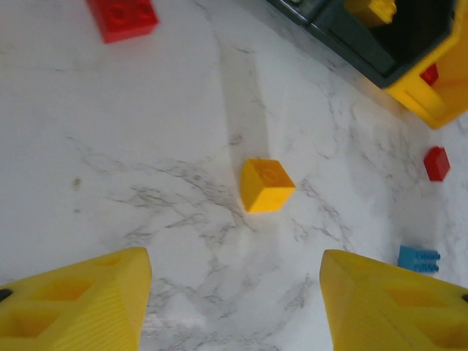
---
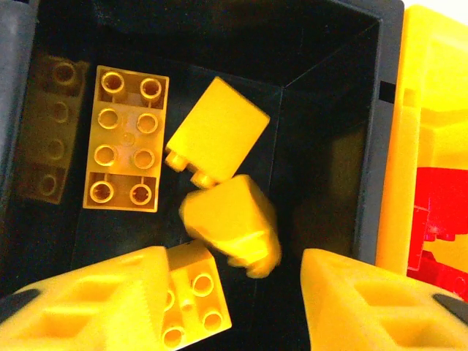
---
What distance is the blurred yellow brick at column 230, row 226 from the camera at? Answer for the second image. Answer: Close to 12.7 cm.
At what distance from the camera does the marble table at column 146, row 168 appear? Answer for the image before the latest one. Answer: About 19.0 cm.
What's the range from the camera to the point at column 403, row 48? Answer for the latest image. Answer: It's about 10.1 cm away.
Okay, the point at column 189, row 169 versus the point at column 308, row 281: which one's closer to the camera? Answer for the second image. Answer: The point at column 308, row 281, by the look of it.
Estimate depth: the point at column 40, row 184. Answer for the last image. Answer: Roughly 8.7 cm.
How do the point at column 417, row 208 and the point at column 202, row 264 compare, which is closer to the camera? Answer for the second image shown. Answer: The point at column 202, row 264.
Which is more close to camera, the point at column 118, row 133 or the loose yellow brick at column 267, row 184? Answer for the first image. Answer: The closer one is the point at column 118, row 133.
